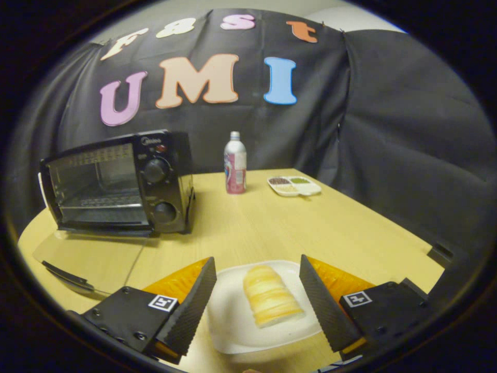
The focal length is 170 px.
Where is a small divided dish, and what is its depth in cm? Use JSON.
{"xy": [290, 185], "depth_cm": 53.3}
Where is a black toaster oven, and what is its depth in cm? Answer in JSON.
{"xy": [117, 190], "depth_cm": 36.5}
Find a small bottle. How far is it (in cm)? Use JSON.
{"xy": [235, 148], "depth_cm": 45.6}
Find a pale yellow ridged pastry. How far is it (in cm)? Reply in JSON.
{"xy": [274, 304], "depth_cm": 13.1}
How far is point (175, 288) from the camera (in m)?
0.08
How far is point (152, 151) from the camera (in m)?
0.20
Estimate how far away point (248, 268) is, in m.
0.22
